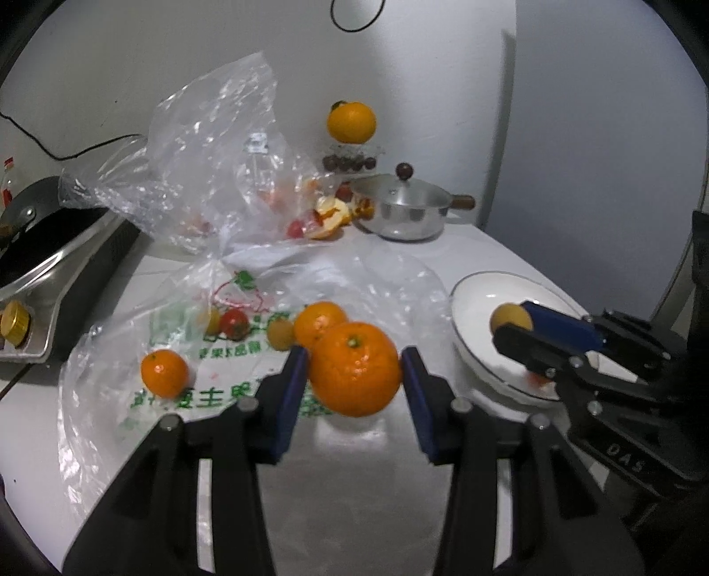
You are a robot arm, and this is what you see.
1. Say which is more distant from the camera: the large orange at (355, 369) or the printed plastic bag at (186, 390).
printed plastic bag
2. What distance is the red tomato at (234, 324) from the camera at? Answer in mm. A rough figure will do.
216
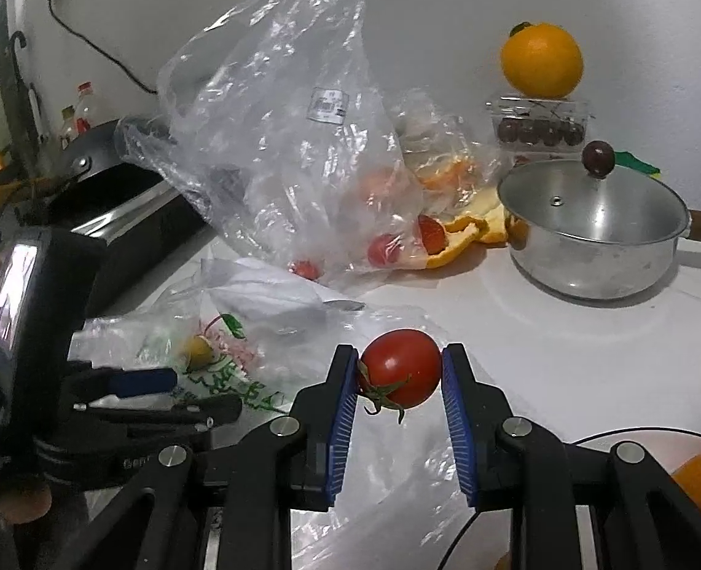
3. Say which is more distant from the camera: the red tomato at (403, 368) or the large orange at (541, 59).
large orange
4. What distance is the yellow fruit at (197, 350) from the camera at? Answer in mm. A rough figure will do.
262
